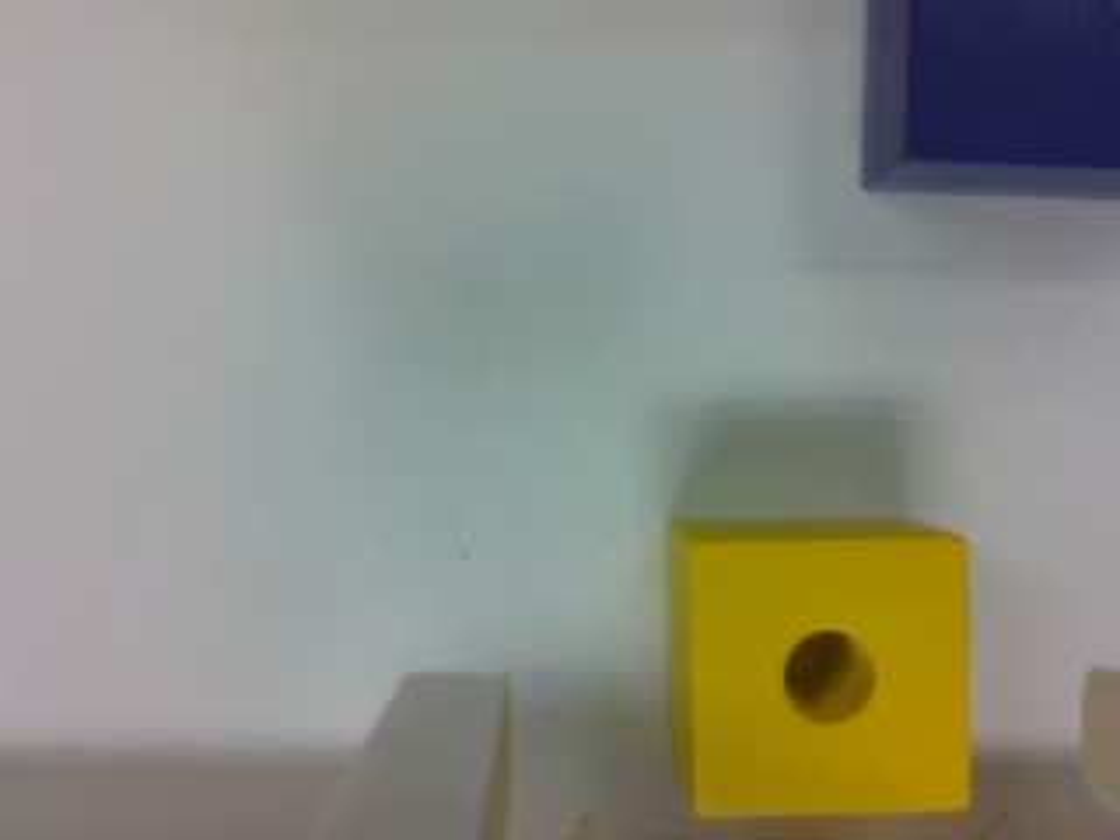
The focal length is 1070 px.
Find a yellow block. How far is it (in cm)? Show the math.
Position in the image: (824, 631)
Edge pixels: (673, 668), (967, 668)
Size in pixels = 967 - 673 = 294 px
Actual size ≈ 5.3 cm
Distance from the camera = focal length * actual size / size in pixels = 1070 * 5.3 / 294 = 19.3 cm
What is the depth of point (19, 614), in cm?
21.8
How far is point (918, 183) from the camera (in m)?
0.21
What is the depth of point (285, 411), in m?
0.22
